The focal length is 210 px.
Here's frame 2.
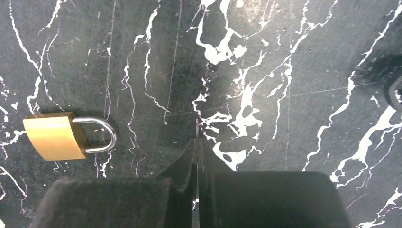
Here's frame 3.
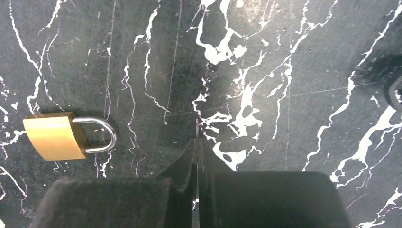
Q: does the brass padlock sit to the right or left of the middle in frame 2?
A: left
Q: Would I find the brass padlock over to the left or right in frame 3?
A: left
